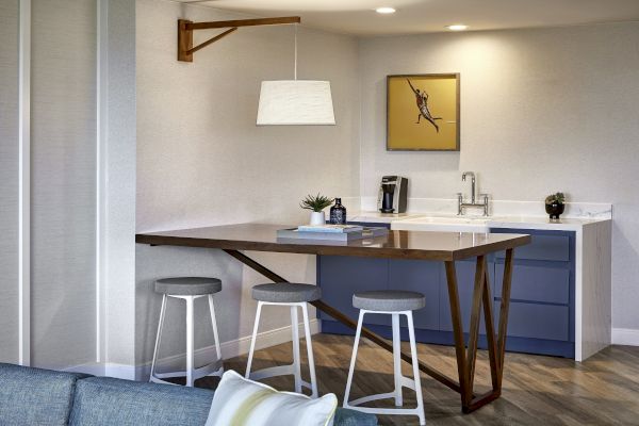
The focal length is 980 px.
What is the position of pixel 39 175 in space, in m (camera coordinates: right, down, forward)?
(-1.40, -0.19, 4.91)

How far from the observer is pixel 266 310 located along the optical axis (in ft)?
20.9

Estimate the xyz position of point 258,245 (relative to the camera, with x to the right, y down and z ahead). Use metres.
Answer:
(-0.30, 0.16, 4.80)

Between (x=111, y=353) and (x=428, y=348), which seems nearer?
(x=111, y=353)

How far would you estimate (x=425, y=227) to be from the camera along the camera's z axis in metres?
6.36

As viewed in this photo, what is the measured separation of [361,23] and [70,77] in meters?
2.14

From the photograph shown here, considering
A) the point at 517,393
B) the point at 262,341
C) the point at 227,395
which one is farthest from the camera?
the point at 262,341

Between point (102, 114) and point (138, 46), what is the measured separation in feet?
1.35

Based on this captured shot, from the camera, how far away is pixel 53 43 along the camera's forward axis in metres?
4.98

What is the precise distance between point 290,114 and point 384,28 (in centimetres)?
206

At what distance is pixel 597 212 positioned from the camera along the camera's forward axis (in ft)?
21.2

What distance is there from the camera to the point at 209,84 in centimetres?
573

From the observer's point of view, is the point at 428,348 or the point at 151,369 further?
the point at 428,348

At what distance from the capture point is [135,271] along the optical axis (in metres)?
5.21

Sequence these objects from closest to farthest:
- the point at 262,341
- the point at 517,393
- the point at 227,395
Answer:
the point at 227,395
the point at 517,393
the point at 262,341

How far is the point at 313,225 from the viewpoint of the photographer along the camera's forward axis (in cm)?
507

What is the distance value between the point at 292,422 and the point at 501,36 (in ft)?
16.4

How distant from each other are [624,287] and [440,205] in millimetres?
1394

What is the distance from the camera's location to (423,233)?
5.26 m

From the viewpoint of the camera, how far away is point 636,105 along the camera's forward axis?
20.8 ft

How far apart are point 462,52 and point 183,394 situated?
189 inches

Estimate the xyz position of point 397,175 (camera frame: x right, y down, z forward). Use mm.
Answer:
(572, -276, 7172)
